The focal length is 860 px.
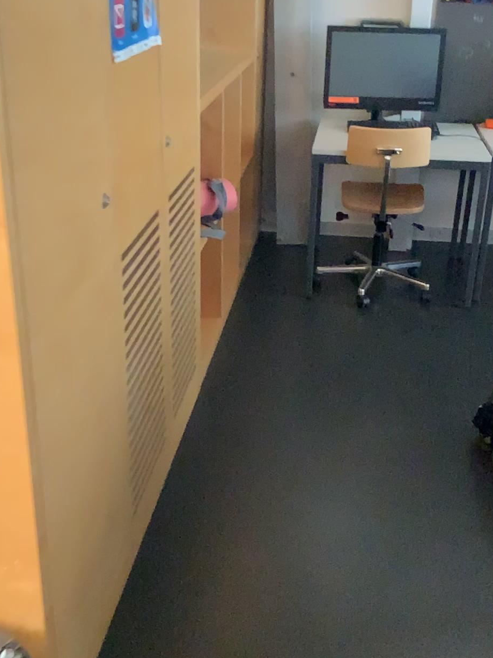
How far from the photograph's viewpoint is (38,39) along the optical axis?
4.50 ft

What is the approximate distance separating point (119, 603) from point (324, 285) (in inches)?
94.8

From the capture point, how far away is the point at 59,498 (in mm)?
1730

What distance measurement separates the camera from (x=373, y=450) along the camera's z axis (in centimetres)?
287

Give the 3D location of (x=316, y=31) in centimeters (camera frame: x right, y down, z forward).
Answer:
(38, -159, 459)

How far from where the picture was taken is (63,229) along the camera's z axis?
5.20 ft

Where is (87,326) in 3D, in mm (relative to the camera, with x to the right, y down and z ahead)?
(-330, -7, 1786)

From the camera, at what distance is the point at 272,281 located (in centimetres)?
433

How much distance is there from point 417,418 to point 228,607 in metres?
1.19

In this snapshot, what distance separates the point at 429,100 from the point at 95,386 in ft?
9.97

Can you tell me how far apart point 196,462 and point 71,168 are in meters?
1.40

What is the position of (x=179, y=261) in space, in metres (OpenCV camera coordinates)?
(-0.21, -0.21, 2.68)

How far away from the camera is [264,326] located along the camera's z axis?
3823 millimetres

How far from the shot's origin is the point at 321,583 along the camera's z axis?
2.26m

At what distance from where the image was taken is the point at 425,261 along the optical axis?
4571mm

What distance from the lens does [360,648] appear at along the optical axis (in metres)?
2.05

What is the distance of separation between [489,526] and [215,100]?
77.8 inches
